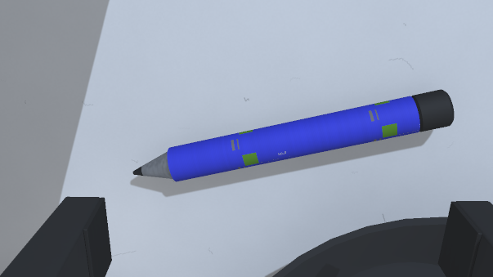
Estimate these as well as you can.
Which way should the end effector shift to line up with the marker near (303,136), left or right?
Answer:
I'm going with right.
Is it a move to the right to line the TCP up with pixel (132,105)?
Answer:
no
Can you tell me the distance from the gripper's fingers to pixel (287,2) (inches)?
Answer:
Around 3.2 inches to pixel (287,2).
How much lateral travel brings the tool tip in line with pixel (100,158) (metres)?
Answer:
Roughly 0.066 metres to the left for pixel (100,158).
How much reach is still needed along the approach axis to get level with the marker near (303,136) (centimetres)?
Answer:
5.0 centimetres more.
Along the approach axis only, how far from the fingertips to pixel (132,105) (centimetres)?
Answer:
6.6 centimetres forward.
